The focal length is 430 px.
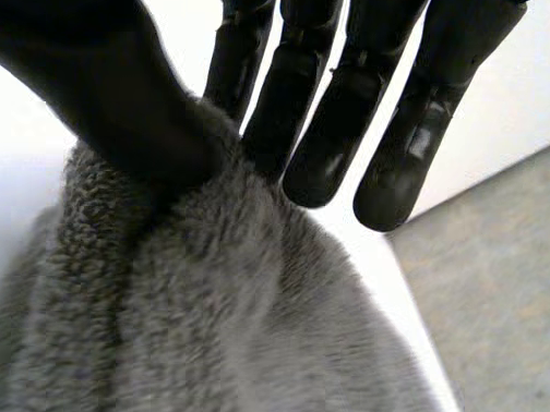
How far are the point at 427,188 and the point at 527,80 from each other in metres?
0.224

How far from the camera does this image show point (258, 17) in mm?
143

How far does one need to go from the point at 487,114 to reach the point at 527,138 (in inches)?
4.01

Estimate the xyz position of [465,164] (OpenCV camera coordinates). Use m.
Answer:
(0.326, -0.072, 0.757)

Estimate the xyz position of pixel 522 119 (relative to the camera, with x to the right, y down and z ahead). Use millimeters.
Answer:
(395, -138, 710)

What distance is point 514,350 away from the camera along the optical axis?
60.3 centimetres

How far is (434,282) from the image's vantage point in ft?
2.421

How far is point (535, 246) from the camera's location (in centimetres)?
67.4

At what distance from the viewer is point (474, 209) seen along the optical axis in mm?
781

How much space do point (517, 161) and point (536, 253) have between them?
0.182 metres

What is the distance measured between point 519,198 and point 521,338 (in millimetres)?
246

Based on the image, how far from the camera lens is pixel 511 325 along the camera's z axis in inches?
24.64

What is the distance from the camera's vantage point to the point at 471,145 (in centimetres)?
73.4

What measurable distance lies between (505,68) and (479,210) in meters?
0.247

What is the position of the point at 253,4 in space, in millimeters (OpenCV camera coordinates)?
(-7, -65, 139)

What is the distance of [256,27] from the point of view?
0.143m

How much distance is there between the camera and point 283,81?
0.447ft

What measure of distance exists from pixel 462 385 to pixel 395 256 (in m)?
0.261
